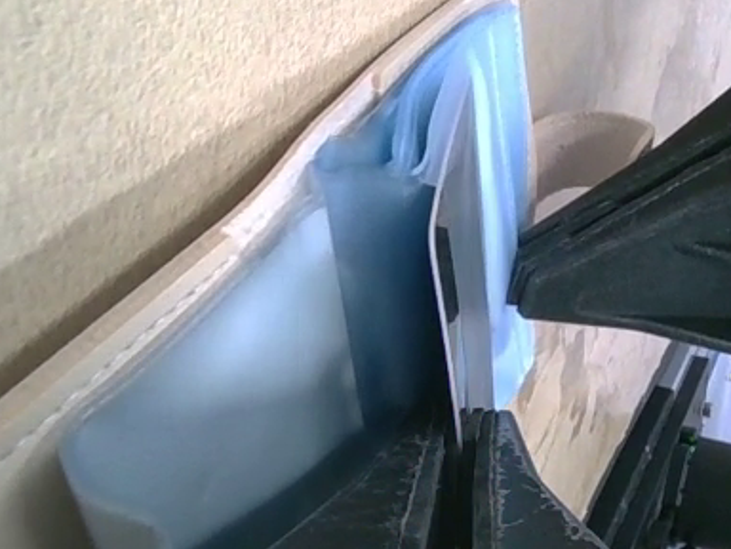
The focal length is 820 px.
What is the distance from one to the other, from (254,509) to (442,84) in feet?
0.246

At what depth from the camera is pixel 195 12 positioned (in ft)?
0.329

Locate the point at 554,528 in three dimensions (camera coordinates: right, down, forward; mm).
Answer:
(21, 28, 86)

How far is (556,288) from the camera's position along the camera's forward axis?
17.1cm

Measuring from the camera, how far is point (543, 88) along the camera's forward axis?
0.663ft

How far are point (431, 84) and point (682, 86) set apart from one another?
0.258m

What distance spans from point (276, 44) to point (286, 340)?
0.039m

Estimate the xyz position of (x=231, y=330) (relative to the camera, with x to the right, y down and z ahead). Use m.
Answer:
(-0.016, 0.007, 0.105)

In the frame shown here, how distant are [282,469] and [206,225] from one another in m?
0.034

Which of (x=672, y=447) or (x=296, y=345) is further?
(x=672, y=447)

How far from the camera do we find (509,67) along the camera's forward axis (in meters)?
0.156

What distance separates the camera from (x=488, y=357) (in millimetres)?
160

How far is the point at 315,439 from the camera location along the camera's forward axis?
0.118 m

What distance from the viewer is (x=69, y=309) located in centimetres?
9.3

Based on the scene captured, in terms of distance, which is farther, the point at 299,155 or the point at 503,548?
the point at 299,155

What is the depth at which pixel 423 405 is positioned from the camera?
0.137m

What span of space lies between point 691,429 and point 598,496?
11.4 centimetres

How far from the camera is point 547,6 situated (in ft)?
0.638

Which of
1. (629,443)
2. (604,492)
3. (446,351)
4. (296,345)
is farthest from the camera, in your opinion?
(629,443)

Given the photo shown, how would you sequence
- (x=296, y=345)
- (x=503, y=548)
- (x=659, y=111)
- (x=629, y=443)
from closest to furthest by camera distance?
1. (x=503, y=548)
2. (x=296, y=345)
3. (x=659, y=111)
4. (x=629, y=443)

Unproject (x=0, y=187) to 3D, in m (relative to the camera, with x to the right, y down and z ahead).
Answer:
(-0.034, -0.008, 0.084)

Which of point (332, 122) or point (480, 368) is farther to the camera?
point (480, 368)

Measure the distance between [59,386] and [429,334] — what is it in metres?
0.064
